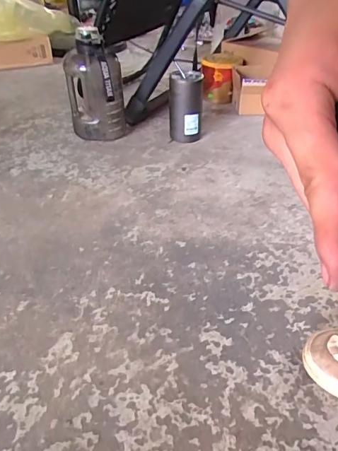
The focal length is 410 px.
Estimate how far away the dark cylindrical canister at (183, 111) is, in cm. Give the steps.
Edge pixels: (186, 71), (185, 143)
Real size ≈ 19.4 cm
Apparent size = sqrt((186 - 185)^2 + (143 - 71)^2) = 72 px
Distance from the camera = focal length * real size / apparent size = 410 * 19.4 / 72 = 110.5 cm
